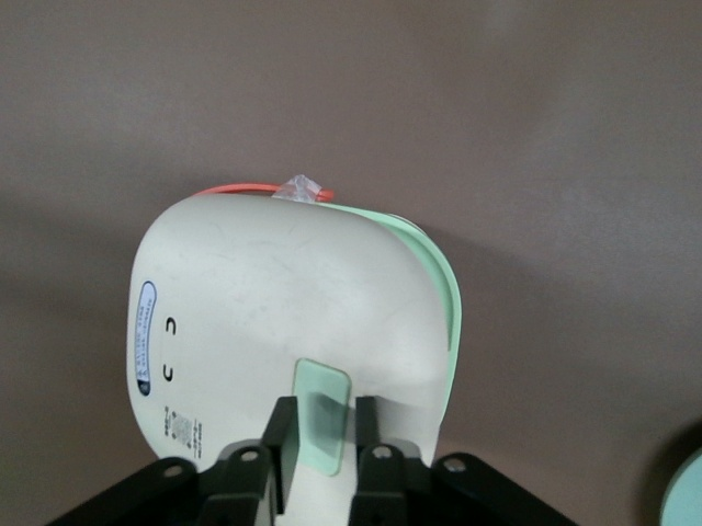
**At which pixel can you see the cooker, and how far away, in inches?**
(274, 307), 6.6 inches

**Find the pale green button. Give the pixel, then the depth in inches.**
(321, 384), 6.1 inches

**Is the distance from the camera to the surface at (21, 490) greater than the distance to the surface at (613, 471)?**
yes

